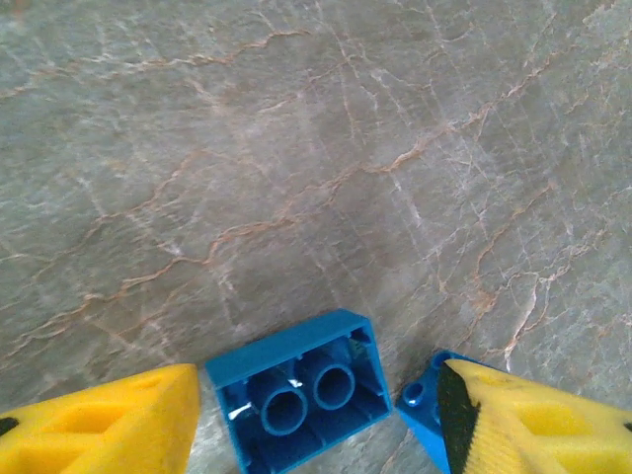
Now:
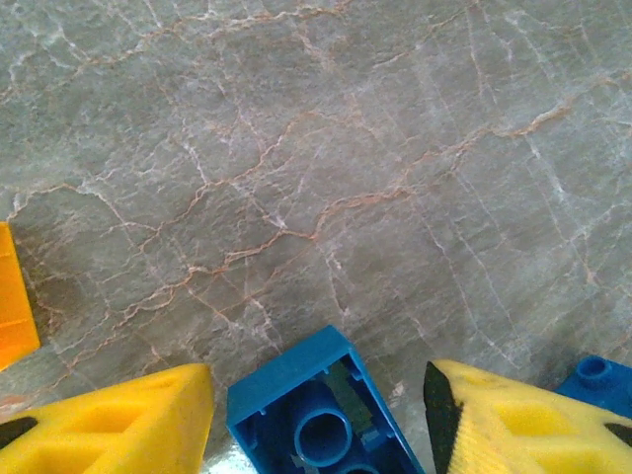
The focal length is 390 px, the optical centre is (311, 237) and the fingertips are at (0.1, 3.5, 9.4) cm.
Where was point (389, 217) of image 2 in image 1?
[275, 243]
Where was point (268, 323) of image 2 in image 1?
[165, 342]
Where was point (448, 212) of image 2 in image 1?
[327, 237]
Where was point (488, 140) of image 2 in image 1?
[359, 176]
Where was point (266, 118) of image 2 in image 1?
[161, 155]
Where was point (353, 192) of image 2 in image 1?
[242, 221]
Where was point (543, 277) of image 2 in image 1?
[405, 289]
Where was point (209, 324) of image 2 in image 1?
[106, 347]
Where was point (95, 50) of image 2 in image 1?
out of view
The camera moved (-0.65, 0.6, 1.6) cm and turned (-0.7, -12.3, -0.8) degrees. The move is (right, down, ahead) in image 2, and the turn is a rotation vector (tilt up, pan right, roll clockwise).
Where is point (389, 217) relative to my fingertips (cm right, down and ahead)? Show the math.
Match in image 1: (275, 243)
Lens distortion: small
Without the rotation = (275, 243) rotated by (0.7, 12.3, 0.8) degrees = (359, 238)
Shift in x = 359 − 389 = -30 px
Pixels from centre = 359 − 311 = 48 px
Depth = (focal length × move right − pixels from centre × move ahead) / shift = (390 × (-0.65) − 48 × 1.6) / (-30) = (-253.5 − 76.8) / (-30) = -330.3 / (-30) = 11.0 cm
Right of the camera = (x − centre x) × depth / focal length = (389 − 311) × 11.0 / 390 = 2.2 cm
Down from the camera = (y − centre y) × depth / focal length = (217 − 237) × 11.0 / 390 = -0.6 cm
Offset = (right, down, depth) − fingertips = (2.2, -0.6, 11.0) − (0.1, 3.5, 9.4) = (2.1, -4.1, 1.6) cm
Would closing now pinch that exact spot? no
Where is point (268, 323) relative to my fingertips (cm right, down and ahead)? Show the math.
Match in image 1: (165, 342)
Lens distortion: small, but the point shifts too little to triangulate reliably
Depth ≈ 10.5 cm
Right of the camera = (x − centre x) × depth / focal length = (268 − 311) × 10.5 / 390 = -1.2 cm
Down from the camera = (y − centre y) × depth / focal length = (323 − 237) × 10.5 / 390 = 2.3 cm
Offset = (right, down, depth) − fingertips = (-1.2, 2.3, 10.5) − (0.1, 3.5, 9.4) = (-1.3, -1.2, 1.1) cm
Would closing now pinch that exact spot? no
